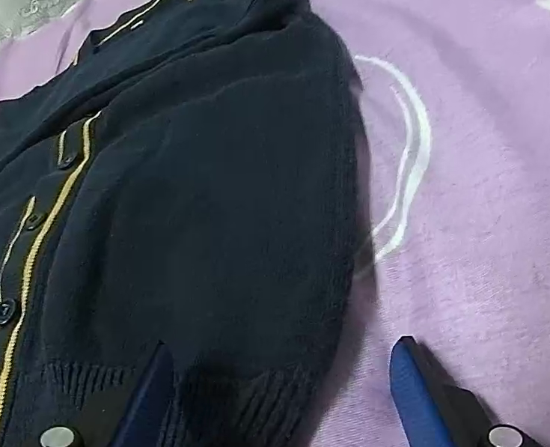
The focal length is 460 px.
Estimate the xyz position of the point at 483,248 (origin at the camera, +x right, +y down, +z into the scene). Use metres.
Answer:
(0.056, 0.007, 0.116)

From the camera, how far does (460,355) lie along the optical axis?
10.3 centimetres

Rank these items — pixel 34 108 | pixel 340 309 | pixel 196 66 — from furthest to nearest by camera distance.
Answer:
pixel 34 108, pixel 196 66, pixel 340 309

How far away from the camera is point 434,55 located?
178 mm

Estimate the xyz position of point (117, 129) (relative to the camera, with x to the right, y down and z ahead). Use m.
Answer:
(-0.094, -0.056, 0.260)

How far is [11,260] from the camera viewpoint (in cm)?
21.0

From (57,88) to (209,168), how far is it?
280 millimetres

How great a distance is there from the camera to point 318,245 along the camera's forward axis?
13.9cm

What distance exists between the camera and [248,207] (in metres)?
0.163

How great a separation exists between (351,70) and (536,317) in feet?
0.453

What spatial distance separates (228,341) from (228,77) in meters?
0.147

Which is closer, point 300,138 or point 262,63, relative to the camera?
point 300,138

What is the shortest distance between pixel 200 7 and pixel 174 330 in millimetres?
260

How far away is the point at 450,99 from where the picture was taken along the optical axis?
157 mm

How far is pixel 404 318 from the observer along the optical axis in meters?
0.117

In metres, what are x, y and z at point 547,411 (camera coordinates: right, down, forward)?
(0.061, 0.042, 0.083)

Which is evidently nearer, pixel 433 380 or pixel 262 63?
pixel 433 380

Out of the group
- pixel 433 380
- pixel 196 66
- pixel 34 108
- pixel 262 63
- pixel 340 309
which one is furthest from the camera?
pixel 34 108

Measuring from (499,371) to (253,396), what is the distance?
0.064 m

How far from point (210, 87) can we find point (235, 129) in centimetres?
4.9

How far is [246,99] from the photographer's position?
0.208 meters

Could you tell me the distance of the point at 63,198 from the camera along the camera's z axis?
9.18 inches

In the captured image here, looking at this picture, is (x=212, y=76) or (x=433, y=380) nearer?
(x=433, y=380)
